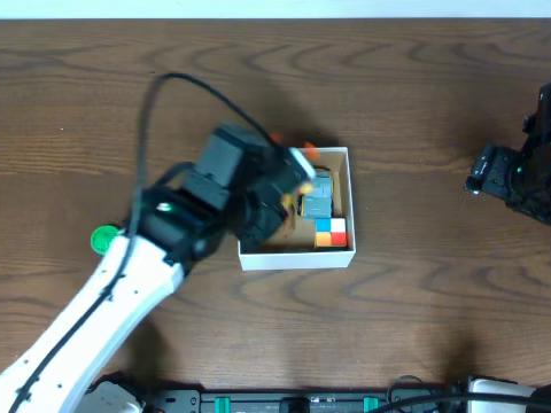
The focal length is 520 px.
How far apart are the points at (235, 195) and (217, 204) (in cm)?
7.8
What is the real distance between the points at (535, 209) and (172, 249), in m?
0.476
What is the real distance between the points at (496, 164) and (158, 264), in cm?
46.2
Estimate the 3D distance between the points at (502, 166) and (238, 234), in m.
0.351
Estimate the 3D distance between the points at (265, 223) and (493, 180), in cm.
30.2
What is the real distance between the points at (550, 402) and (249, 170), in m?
0.343
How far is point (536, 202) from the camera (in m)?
0.632
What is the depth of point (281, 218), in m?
0.625
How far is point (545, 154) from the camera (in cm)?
52.4
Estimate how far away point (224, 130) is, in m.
0.508
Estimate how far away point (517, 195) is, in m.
0.651
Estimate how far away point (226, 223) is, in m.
0.522
